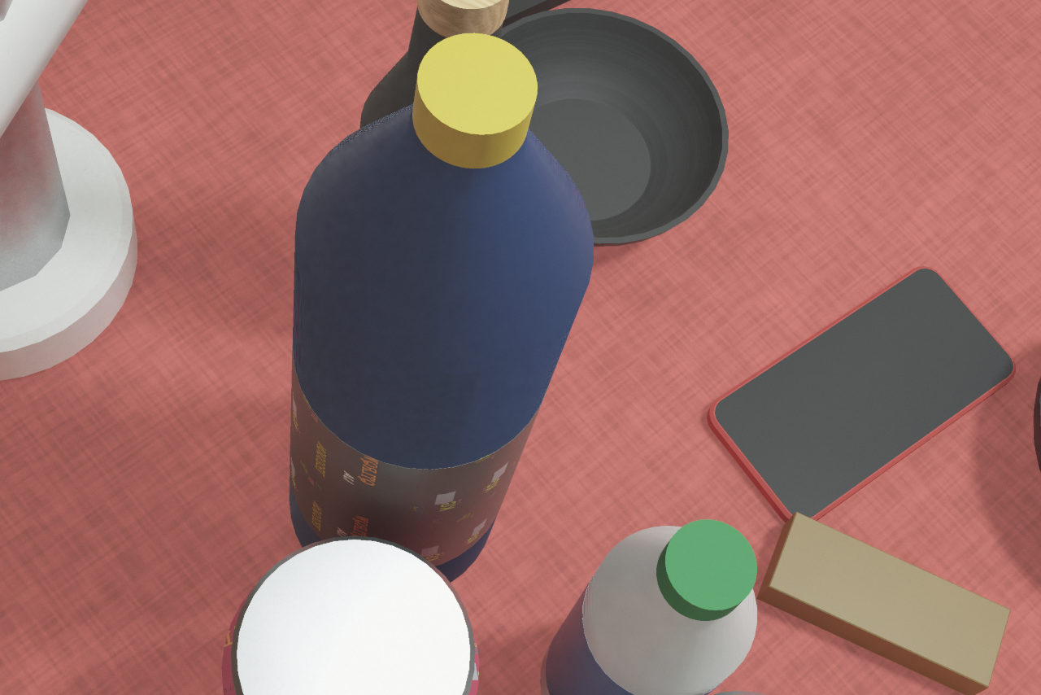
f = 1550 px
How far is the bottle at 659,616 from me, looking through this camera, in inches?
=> Estimated at 20 inches.
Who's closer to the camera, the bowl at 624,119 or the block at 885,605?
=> The block is closer to the camera.
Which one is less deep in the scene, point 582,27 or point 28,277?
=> Point 28,277 is closer to the camera.
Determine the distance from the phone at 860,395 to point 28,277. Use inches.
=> That's roughly 15 inches.
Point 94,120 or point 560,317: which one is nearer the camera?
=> Point 560,317 is nearer the lens.
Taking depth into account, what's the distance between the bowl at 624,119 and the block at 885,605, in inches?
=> Estimated: 10 inches.
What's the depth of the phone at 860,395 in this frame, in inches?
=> About 28 inches.
